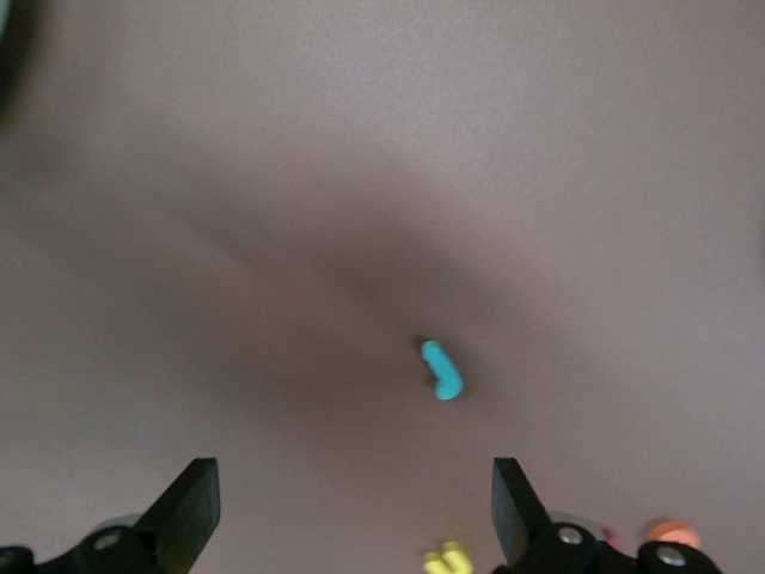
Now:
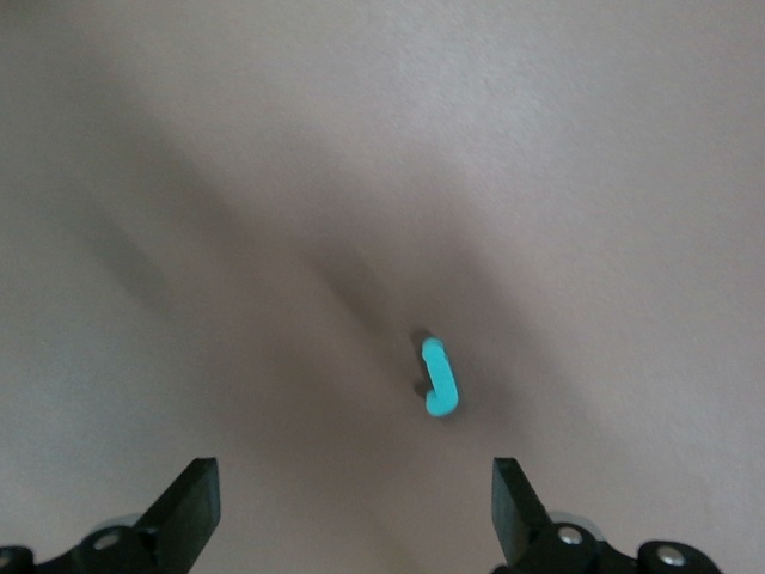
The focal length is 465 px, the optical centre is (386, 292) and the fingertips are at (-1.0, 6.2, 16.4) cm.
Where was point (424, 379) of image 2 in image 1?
[429, 373]
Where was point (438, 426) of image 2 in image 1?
[447, 407]
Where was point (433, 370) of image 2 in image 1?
[436, 365]
